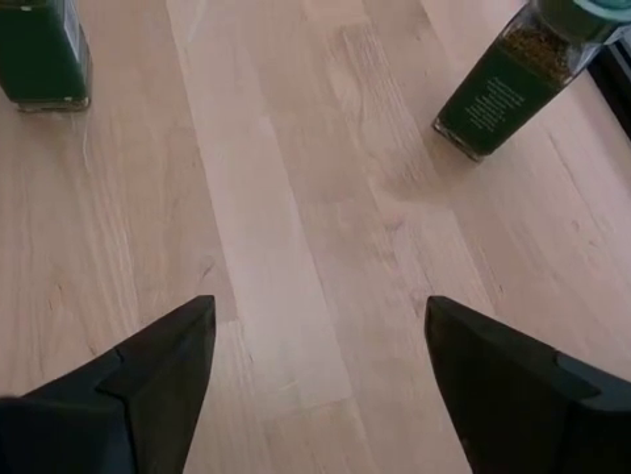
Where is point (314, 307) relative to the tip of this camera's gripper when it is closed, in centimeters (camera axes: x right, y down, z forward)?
(-0.2, 1.8, 11.5)

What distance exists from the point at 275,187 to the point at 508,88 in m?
0.134

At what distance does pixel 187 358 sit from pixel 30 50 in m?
0.192

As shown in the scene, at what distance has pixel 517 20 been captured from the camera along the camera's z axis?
21.5 cm

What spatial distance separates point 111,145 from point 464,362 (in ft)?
0.714

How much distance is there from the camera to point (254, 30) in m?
0.285

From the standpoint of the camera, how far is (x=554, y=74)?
21.5cm

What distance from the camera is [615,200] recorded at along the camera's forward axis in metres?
0.298

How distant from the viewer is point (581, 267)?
27.1 cm

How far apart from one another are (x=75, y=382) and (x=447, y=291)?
0.215 m

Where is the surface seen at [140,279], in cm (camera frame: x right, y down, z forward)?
(-8.9, 2.2, 20.9)

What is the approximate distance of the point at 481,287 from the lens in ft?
0.824

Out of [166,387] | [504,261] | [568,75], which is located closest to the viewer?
[166,387]

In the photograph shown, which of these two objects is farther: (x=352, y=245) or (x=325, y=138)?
(x=325, y=138)

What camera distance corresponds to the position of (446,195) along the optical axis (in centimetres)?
26.9

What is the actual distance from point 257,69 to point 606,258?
249mm

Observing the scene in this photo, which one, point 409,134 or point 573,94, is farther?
point 573,94

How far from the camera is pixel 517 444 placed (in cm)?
7.4

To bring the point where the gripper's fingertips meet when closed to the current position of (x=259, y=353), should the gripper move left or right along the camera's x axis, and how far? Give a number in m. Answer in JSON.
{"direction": "left", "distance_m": 0.029}

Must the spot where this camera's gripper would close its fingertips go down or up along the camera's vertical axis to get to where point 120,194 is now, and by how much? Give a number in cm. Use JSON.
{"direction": "up", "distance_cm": 4.2}

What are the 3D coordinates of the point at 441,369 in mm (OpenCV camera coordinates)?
(28, 30, 99)

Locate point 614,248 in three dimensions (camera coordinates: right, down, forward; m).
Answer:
(0.187, 0.007, 0.282)

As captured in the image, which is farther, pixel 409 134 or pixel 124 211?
pixel 409 134

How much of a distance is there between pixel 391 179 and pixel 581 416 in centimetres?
21.2

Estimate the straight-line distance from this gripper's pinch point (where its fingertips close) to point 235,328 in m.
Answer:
0.113

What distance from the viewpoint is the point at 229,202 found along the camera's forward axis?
23.5 cm

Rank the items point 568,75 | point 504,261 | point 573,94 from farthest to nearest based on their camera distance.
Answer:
point 573,94
point 504,261
point 568,75
